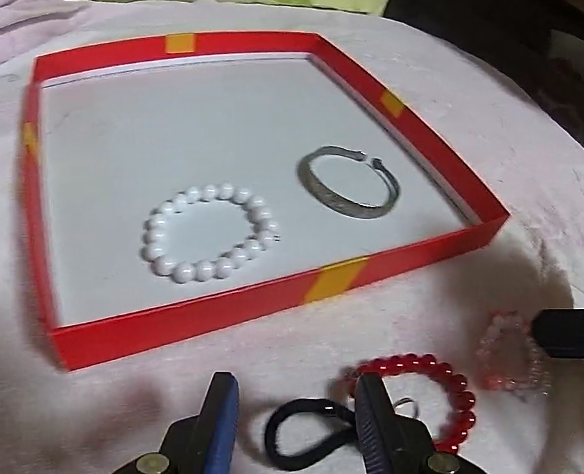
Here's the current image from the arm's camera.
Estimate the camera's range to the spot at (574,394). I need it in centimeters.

19.8 cm

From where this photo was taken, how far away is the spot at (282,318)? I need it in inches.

7.7 in

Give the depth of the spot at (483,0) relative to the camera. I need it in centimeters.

90.8 cm

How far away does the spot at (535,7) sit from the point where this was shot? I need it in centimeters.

78.7 cm

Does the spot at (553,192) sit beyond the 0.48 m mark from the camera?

no

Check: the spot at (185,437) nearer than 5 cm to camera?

no

